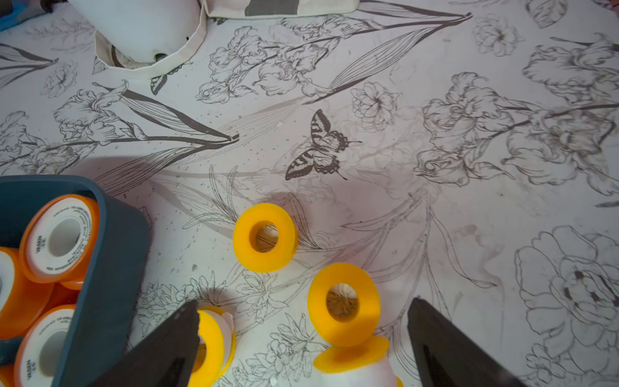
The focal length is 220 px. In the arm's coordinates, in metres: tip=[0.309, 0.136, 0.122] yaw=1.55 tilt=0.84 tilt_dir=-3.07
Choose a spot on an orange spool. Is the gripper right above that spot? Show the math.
Orange spool: pixel (59, 239)
Going straight down, the gripper lands at: (316, 298)
Offset right in the picture ≈ -0.231 m
Offset up in the picture ≈ 0.043 m
Picture right, in the arm's axes = (cos(yaw), sin(yaw)) = (cos(1.55), sin(1.55)) = (0.021, 1.000)
Picture up, in the arm's axes = (-sin(yaw), cos(yaw)) = (-1.000, 0.021)
Move = offset right × picture right + offset up × picture up = -0.231 × (0.021, 1.000) + 0.043 × (-1.000, 0.021) = (-0.048, -0.230) m
Goal = tip + move = (0.309, 0.136) + (-0.048, -0.230) = (0.261, -0.094) m
Length of the move = √((-0.048)² + (-0.230)²) = 0.235 m
Lined up (within 0.02 m)? 0.235 ≥ 0.02, so no
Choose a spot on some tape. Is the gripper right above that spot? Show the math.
Tape: pixel (265, 214)
Going straight down, the gripper lands at: (316, 298)
Offset right in the picture ≈ -0.047 m
Offset up in the picture ≈ 0.066 m
Picture right, in the arm's axes = (cos(yaw), sin(yaw)) = (cos(1.55), sin(1.55)) = (0.021, 1.000)
Picture up, in the arm's axes = (-sin(yaw), cos(yaw)) = (-1.000, 0.021)
Move = offset right × picture right + offset up × picture up = -0.047 × (0.021, 1.000) + 0.066 × (-1.000, 0.021) = (-0.067, -0.046) m
Goal = tip + move = (0.309, 0.136) + (-0.067, -0.046) = (0.242, 0.090) m
Length of the move = √((-0.067)² + (-0.046)²) = 0.081 m
Lined up (within 0.02 m)? 0.081 ≥ 0.02, so no
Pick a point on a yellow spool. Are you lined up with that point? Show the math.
Yellow spool: pixel (213, 368)
Going straight down, the gripper lands at: (316, 298)
Offset right in the picture ≈ -0.083 m
Offset up in the picture ≈ -0.049 m
Picture right, in the arm's axes = (cos(yaw), sin(yaw)) = (cos(1.55), sin(1.55)) = (0.021, 1.000)
Picture up, in the arm's axes = (-sin(yaw), cos(yaw)) = (-1.000, 0.021)
Move = offset right × picture right + offset up × picture up = -0.083 × (0.021, 1.000) + (-0.049) × (-1.000, 0.021) = (0.047, -0.084) m
Goal = tip + move = (0.309, 0.136) + (0.047, -0.084) = (0.356, 0.052) m
Length of the move = √(0.047² + (-0.084)²) = 0.096 m
Lined up (within 0.02 m)? 0.096 ≥ 0.02, so no
